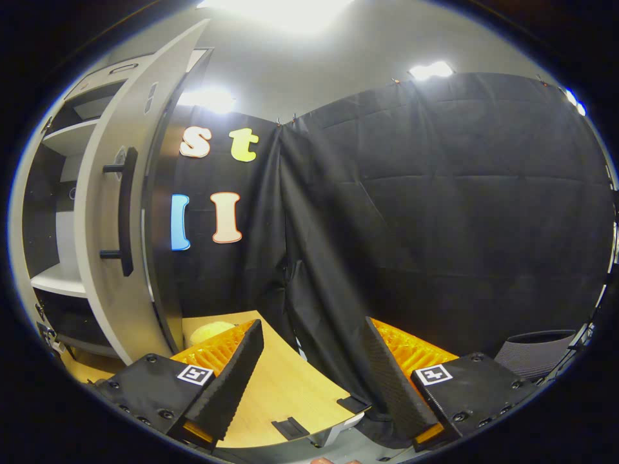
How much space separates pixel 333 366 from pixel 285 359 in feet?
1.24

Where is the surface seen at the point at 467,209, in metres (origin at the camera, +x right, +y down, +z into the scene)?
(0.463, -0.078, 0.473)

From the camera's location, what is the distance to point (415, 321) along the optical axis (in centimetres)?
57.0

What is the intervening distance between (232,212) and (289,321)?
0.74 meters

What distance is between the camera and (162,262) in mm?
383

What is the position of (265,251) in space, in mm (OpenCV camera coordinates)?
(-242, 121, 1100)

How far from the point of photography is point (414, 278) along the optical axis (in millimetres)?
593

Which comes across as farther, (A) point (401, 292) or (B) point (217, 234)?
(B) point (217, 234)

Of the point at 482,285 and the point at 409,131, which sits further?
the point at 409,131

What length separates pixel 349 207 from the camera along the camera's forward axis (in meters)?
0.80

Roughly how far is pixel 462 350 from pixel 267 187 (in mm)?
1271

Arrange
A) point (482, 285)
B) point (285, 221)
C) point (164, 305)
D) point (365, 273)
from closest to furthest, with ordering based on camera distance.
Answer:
point (164, 305), point (482, 285), point (365, 273), point (285, 221)

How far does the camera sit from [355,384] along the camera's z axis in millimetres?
680

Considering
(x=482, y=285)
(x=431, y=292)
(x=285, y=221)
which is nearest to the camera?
(x=482, y=285)

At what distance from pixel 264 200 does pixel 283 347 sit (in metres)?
0.85

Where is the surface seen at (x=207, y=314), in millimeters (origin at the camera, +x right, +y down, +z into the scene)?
(-541, 485, 905)

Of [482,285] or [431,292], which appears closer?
[482,285]

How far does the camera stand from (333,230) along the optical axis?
867mm

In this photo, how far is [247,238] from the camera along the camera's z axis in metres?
1.09

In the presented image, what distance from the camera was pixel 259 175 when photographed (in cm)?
114.5

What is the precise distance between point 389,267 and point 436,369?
0.65 metres

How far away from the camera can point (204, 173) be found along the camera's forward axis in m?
0.92

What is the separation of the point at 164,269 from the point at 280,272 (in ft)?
2.40
